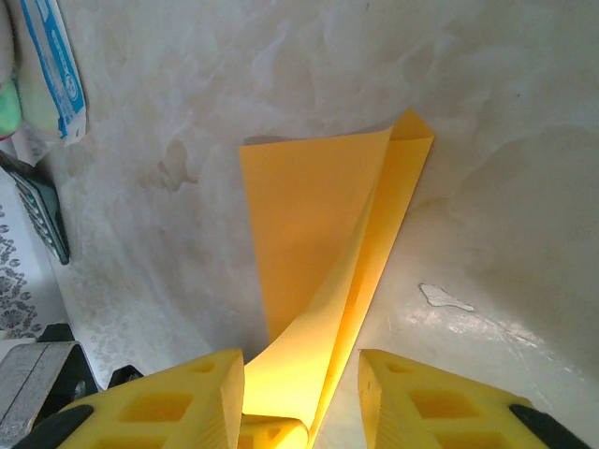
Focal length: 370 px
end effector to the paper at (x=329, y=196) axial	0.057 m
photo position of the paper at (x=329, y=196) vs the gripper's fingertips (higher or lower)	higher
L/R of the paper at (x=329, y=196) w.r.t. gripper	right
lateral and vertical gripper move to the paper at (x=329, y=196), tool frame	right by 0.011 m; up by 0.024 m
